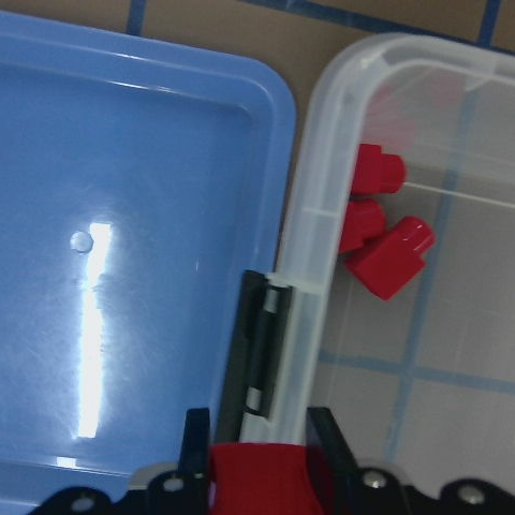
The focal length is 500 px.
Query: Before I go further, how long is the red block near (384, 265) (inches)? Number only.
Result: 2.3
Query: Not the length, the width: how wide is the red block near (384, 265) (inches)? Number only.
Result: 1.4
